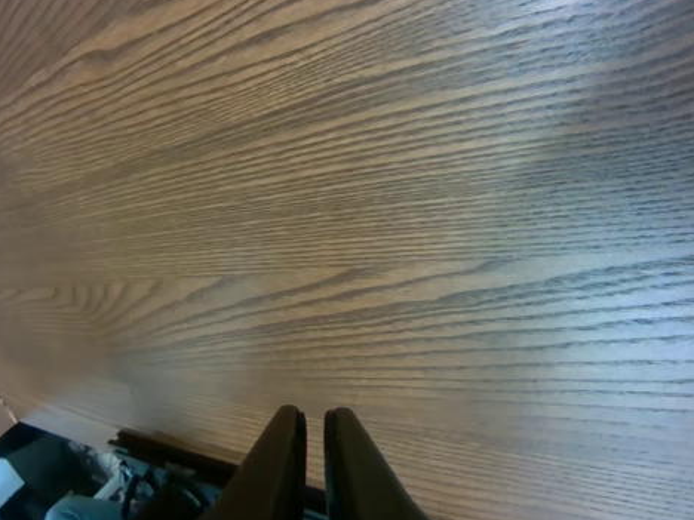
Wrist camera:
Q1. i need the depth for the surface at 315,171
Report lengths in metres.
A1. 0.240m

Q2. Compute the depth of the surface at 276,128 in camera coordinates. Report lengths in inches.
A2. 9.4in

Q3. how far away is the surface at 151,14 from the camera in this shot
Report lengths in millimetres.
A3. 239mm

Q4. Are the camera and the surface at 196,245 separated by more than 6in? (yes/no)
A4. yes

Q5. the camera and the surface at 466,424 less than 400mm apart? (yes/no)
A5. yes

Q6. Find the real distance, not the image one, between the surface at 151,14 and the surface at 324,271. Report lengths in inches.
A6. 6.4in

